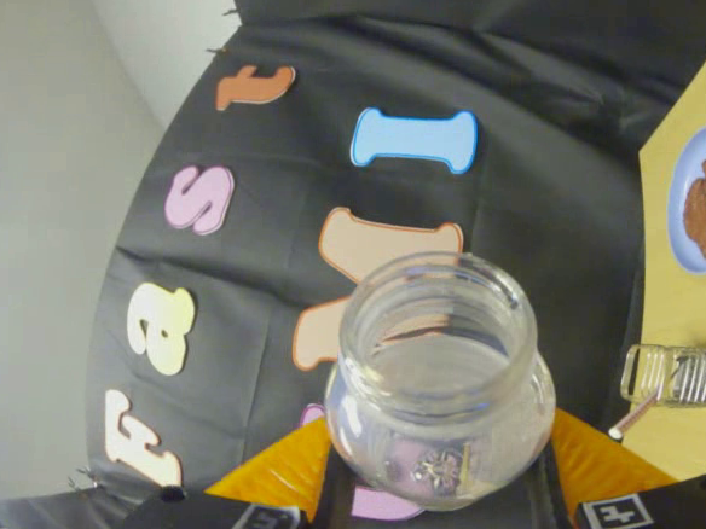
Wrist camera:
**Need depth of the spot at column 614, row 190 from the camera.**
69.2 centimetres.

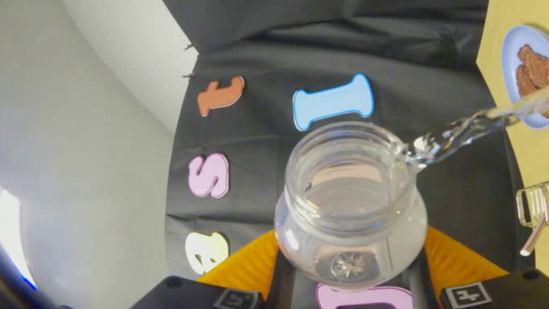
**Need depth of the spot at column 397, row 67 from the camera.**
80.0 centimetres.

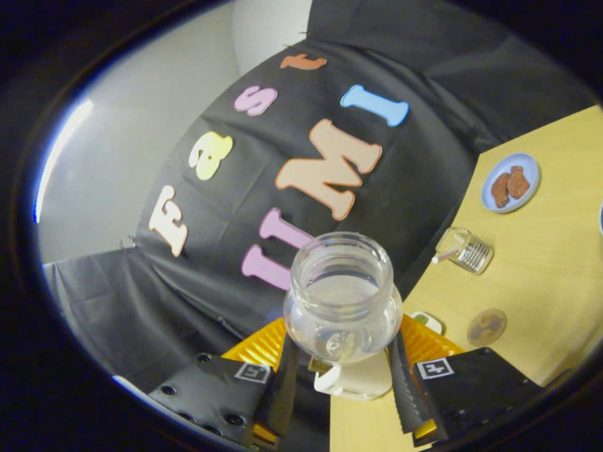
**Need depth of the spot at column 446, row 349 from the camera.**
6.6 centimetres.

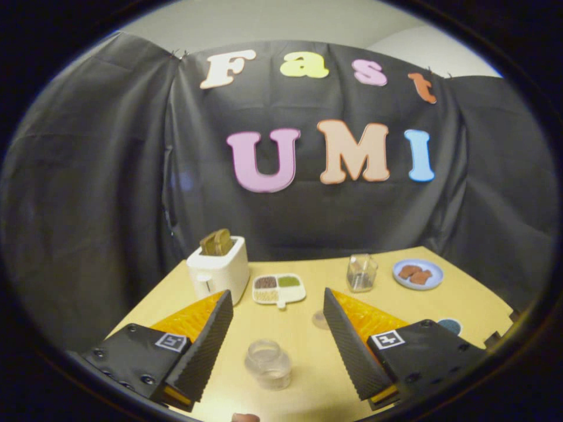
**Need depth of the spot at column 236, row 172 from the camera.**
80.3 centimetres.

